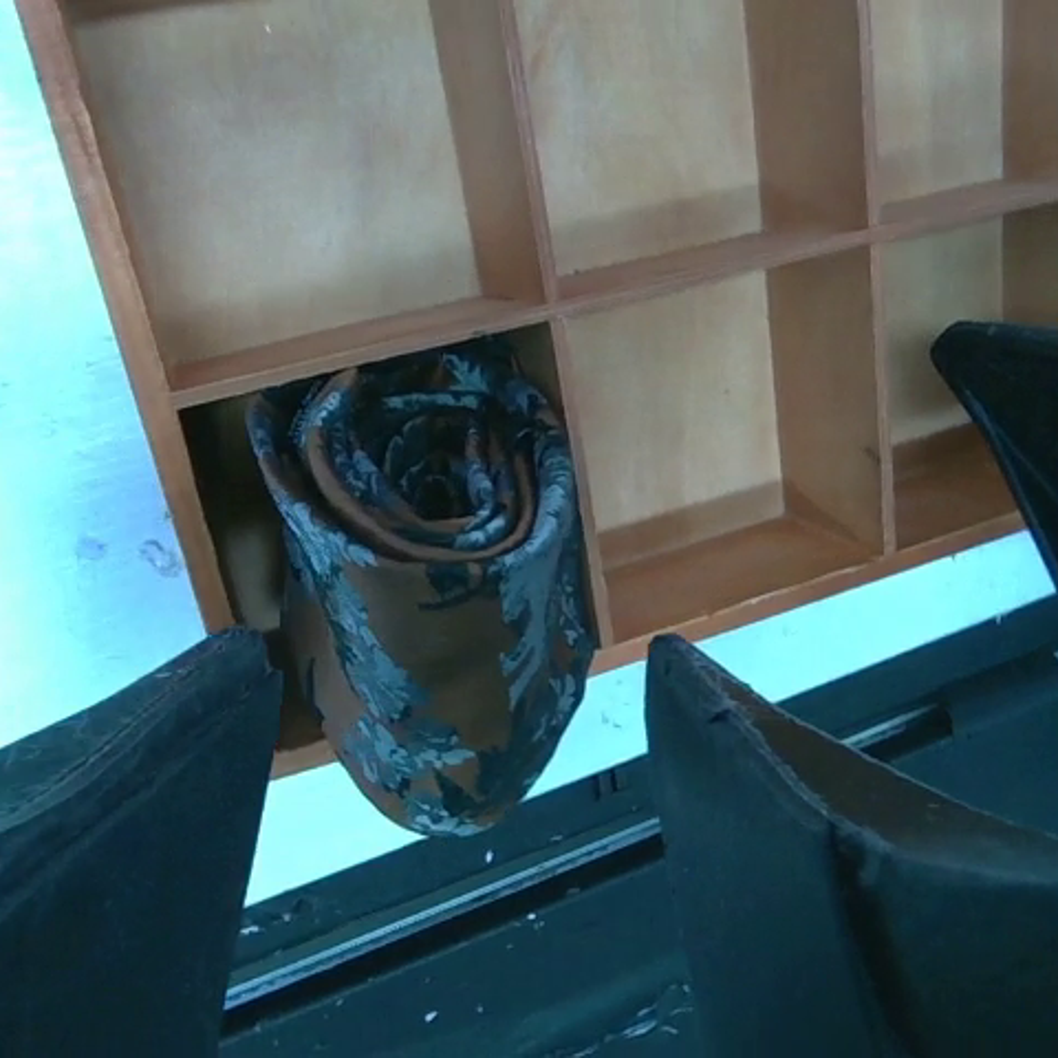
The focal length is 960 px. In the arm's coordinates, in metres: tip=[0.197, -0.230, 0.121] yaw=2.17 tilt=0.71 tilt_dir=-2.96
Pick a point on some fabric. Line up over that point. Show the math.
Fabric: pixel (411, 450)
Spot straight below the gripper: (427, 618)
Error right in the picture ≈ 0.006 m
Error up in the picture ≈ 0.024 m
Picture right, in the arm's axes = (cos(yaw), sin(yaw)) = (cos(2.17), sin(2.17)) = (-0.564, 0.826)
Picture up, in the arm's axes = (-sin(yaw), cos(yaw)) = (-0.826, -0.564)
Move = error right × picture right + error up × picture up = 0.006 × (-0.564, 0.826) + 0.024 × (-0.826, -0.564) = (-0.023, -0.009) m
Target = tip + move = (0.197, -0.230) + (-0.023, -0.009) = (0.174, -0.239) m
Length of the move = √((-0.023)² + (-0.009)²) = 0.025 m
Lined up to begin with (within 0.02 m)? 0.025 ≥ 0.02, so no
